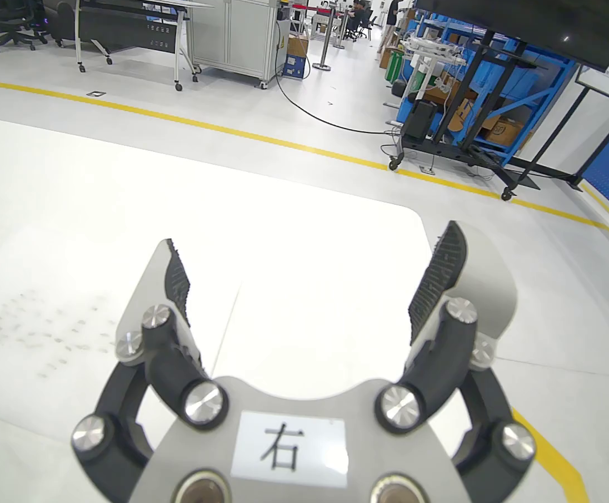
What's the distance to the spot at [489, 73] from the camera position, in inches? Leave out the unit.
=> 76.4
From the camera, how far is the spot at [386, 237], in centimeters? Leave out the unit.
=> 44.9
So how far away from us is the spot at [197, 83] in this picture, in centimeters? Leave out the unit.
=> 260.2
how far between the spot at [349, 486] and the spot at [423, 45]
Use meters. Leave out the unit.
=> 3.234
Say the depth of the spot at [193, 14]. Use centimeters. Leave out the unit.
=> 239.2
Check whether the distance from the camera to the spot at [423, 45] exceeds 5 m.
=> No
